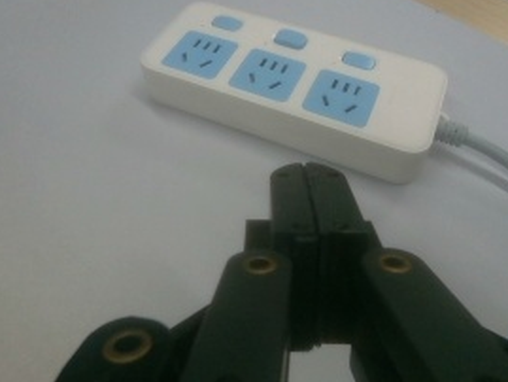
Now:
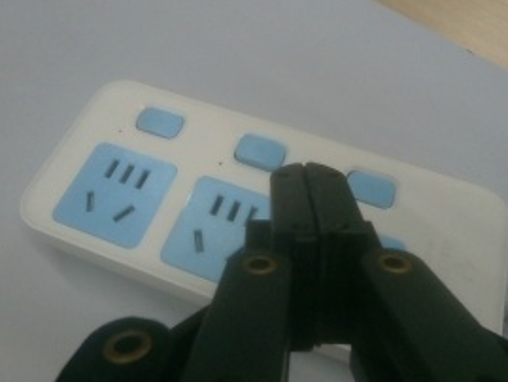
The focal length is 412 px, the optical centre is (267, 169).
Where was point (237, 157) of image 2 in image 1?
[275, 41]
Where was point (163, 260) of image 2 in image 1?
[230, 85]
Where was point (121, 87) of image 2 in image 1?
[201, 5]
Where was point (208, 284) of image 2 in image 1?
[257, 98]
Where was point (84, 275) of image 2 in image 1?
[170, 115]
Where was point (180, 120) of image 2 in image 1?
[240, 22]
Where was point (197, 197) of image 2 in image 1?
[251, 58]
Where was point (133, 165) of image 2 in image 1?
[210, 42]
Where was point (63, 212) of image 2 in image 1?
[168, 61]
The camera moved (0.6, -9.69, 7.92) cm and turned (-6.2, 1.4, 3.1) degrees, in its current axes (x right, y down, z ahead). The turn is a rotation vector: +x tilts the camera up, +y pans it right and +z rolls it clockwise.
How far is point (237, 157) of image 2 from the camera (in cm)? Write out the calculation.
In image 1: (275, 41)
Lens distortion: small
With the camera's turn undone = (275, 41) rotated by (6.2, -1.4, -3.1) degrees = (257, -10)
Shift in y = -10 − 157 = -167 px
Pixels from centre = -10 − 169 = -179 px
Depth = (focal length × move down − pixels from centre × move ahead) ÷ shift = (412 × (-9.69) − (-179) × 7.92) ÷ (-167) = (-3992.28 − (-1417.68)) ÷ (-167) = -2574.6 ÷ (-167) = 15.4 cm
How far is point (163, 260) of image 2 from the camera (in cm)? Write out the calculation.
In image 1: (230, 85)
Lens distortion: small
With the camera's turn undone = (230, 85) rotated by (6.2, -1.4, -3.1) degrees = (213, 40)
Shift in y = 40 − 260 = -220 px
Pixels from centre = 40 − 169 = -129 px
Depth = (focal length × move down − pixels from centre × move ahead) ÷ shift = (412 × (-9.69) − (-129) × 7.92) ÷ (-220) = (-3992.28 − (-1021.68)) ÷ (-220) = -2970.6 ÷ (-220) = 13.5 cm
